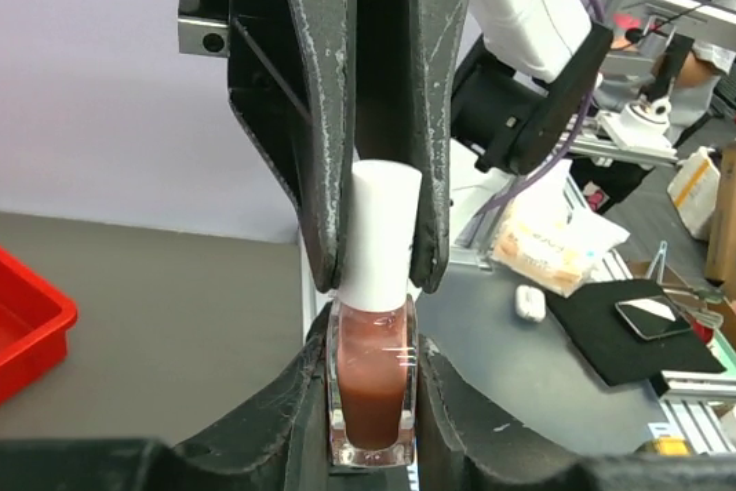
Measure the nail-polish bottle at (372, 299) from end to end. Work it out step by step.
Physical size: about 7.0 cm
Endpoints: (369, 466), (376, 161)
Size in the image = sqrt((376 - 369)^2 + (466 - 161)^2) = 305 px
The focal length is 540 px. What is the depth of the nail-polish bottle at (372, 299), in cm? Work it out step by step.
Distance from the camera = focal length * physical size / size in the image = 540 * 7.0 / 305 = 12.4 cm
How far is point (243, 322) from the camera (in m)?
0.685
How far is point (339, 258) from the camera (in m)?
0.116
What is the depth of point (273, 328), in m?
0.690
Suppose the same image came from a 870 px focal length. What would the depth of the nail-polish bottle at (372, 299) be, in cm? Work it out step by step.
Distance from the camera = focal length * physical size / size in the image = 870 * 7.0 / 305 = 20.0 cm
